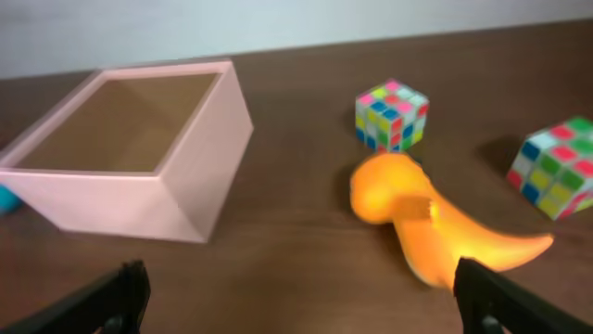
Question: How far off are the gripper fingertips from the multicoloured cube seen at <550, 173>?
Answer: Straight-line range from the fingertips to the multicoloured cube seen at <550, 173>: 27.1cm.

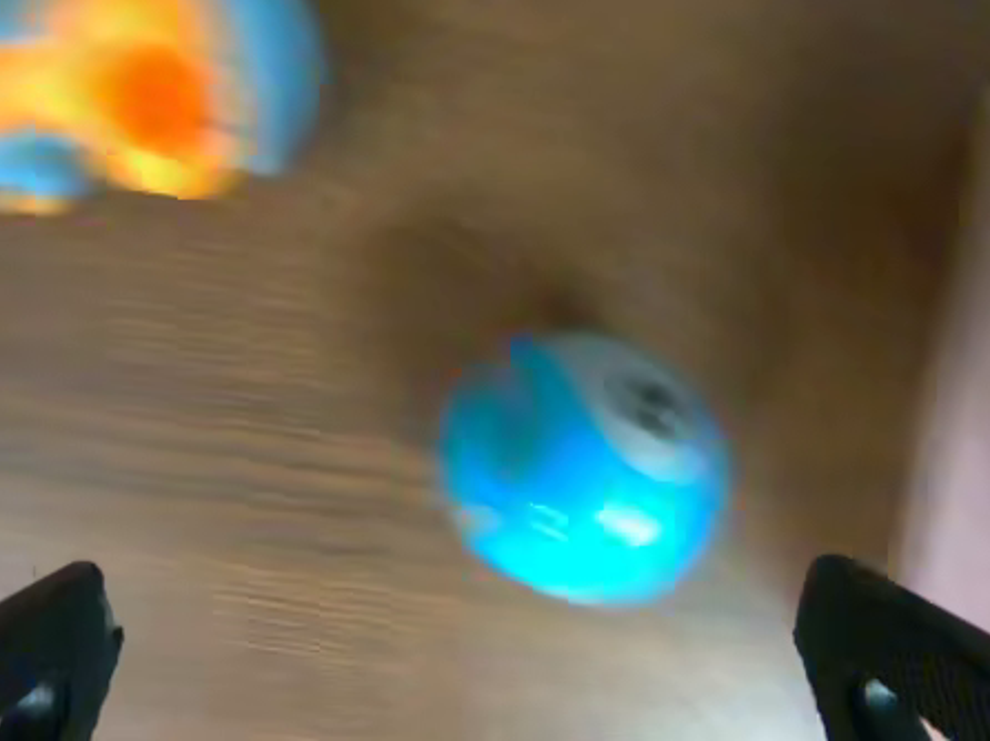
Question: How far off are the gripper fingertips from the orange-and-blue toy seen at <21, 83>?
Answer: Straight-line range from the fingertips to the orange-and-blue toy seen at <21, 83>: 12.9cm.

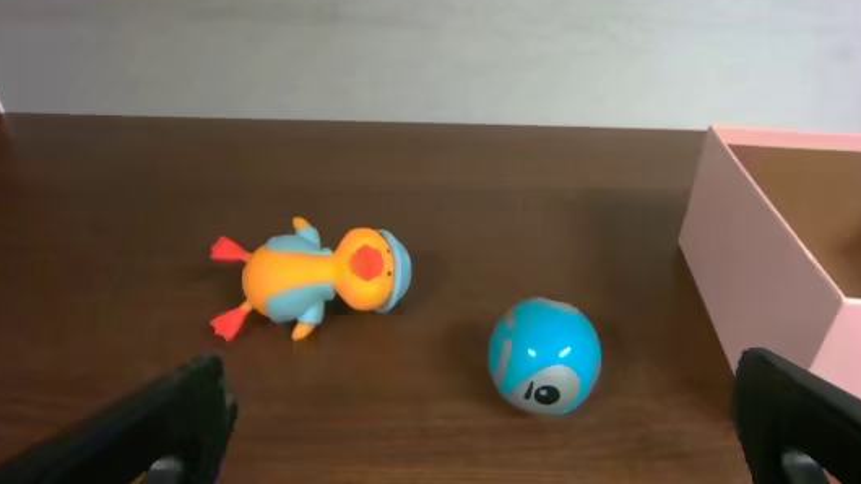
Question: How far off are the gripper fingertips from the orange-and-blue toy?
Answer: Straight-line range from the fingertips to the orange-and-blue toy: 24.4cm.

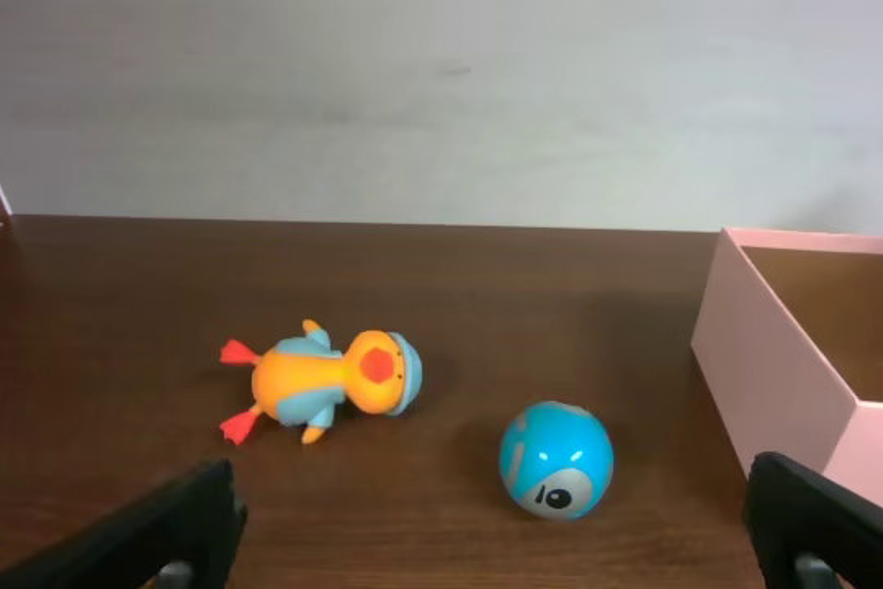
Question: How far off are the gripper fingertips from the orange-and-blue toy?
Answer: Straight-line range from the fingertips to the orange-and-blue toy: 24.3cm.

